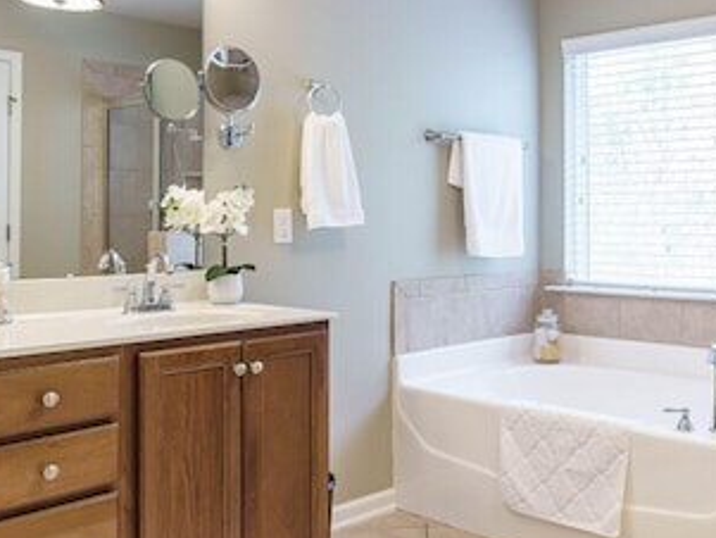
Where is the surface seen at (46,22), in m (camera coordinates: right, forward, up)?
(-0.89, 2.48, 0.72)

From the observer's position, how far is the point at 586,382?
3.68 metres

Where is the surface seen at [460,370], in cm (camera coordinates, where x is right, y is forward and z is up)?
(46, 365, -44)

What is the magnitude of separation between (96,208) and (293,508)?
107 centimetres

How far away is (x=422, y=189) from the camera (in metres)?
3.52

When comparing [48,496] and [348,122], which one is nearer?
[48,496]

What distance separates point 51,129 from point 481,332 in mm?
2056

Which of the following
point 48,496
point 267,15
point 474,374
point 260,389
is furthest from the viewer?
point 474,374

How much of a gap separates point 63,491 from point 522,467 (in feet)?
5.22

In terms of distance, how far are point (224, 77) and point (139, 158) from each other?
42cm

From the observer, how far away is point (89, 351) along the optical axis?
2040 millimetres

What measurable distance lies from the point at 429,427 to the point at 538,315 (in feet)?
3.19

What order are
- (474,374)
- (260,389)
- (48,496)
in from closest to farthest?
(48,496)
(260,389)
(474,374)

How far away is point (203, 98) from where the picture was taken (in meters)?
2.82

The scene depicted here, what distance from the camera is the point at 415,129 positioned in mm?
3472

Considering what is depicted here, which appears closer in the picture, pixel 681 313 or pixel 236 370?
pixel 236 370

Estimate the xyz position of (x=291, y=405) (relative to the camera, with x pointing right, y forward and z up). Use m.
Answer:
(-0.18, 2.47, -0.39)

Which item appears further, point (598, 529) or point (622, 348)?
point (622, 348)

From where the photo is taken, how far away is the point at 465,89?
144 inches

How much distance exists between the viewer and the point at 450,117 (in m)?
3.60

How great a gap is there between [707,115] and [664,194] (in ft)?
1.30

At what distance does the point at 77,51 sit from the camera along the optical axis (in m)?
2.55

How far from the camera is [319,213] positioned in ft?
9.91
